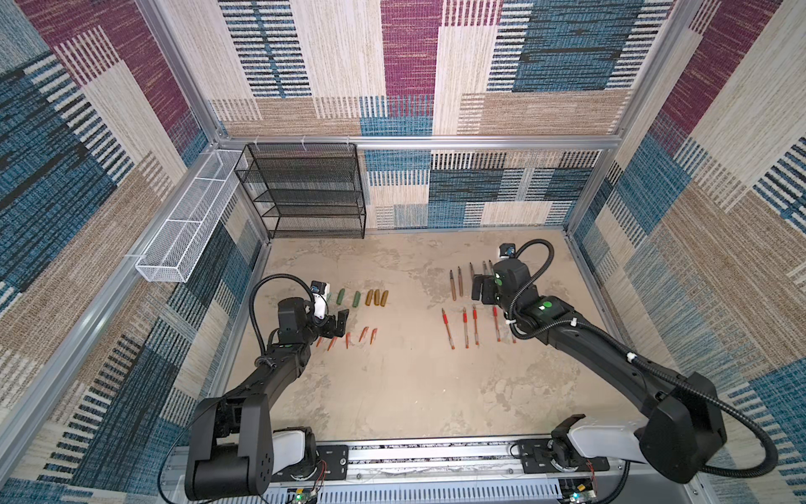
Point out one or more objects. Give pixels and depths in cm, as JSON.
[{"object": "black wire mesh shelf", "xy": [301, 190], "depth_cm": 111.3}, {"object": "white wire mesh basket", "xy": [172, 253], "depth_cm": 71.9}]
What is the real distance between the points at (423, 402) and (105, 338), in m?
0.694
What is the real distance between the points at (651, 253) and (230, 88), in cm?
121.0
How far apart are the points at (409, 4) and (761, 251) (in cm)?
86.0
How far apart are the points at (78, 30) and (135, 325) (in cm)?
55.3
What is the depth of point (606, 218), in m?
1.050
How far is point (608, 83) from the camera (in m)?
0.852
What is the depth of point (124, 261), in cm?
63.4
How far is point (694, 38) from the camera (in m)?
0.716
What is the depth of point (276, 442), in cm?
54.2
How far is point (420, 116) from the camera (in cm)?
91.7
